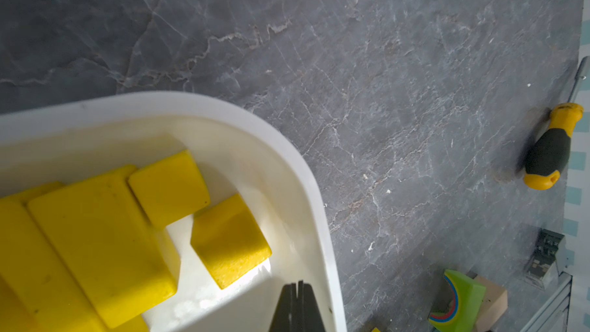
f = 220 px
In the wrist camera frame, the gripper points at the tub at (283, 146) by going up.
